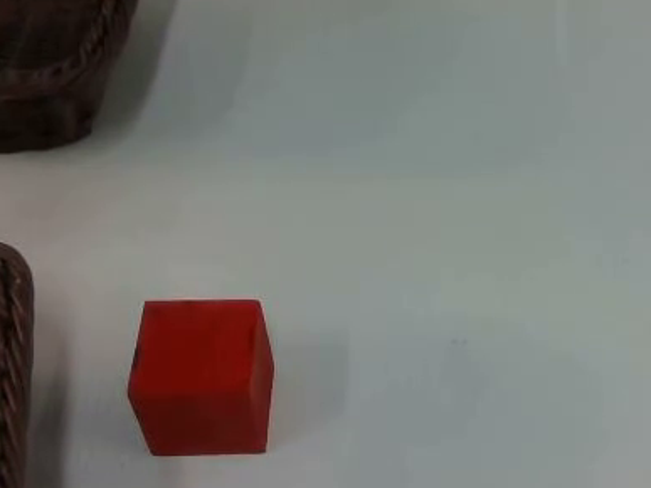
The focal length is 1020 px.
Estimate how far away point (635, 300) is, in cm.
49.5
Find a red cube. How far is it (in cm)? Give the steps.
Location: (199, 391)
Endpoints: (201, 302), (201, 453)
Span in the image = 453 - 302 = 151 px
True span ≈ 6.5 cm
Distance = focal length · true span / span in the image = 1020 · 6.5 / 151 = 43.9 cm
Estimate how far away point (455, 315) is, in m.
0.490
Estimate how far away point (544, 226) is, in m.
0.528
